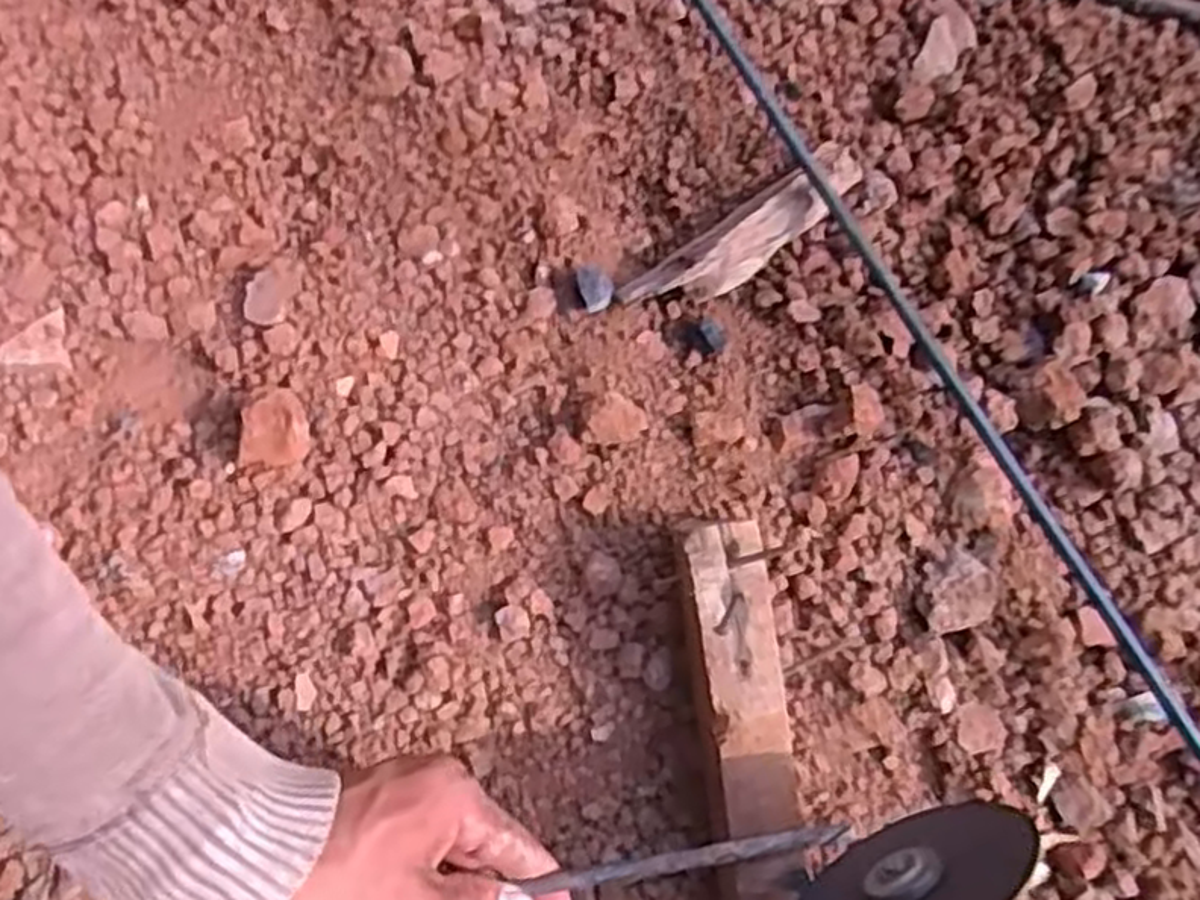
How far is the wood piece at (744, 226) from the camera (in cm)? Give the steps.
Edges: (624, 304), (846, 148)
Real span ≈ 13.7 cm
Apparent span = √((846 - 624)² + (304 - 148)²) = 271 px
Focal length ≈ 1050 px
Distance = focal length × real span / apparent span = 1050 × 13.7 / 271 = 53.1 cm
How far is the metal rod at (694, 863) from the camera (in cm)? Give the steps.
Edges: (500, 894), (848, 831)
Real span ≈ 14.5 cm
Apparent span = √((848 - 500)² + (894 - 831)²) = 354 px
Distance = focal length × real span / apparent span = 1050 × 14.5 / 354 = 43.0 cm
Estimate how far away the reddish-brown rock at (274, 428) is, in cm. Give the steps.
Edges: (274, 388), (274, 468)
Real span ≈ 3.9 cm
Apparent span = 468 - 388 = 80 px
Distance = focal length × real span / apparent span = 1050 × 3.9 / 80 = 51.2 cm
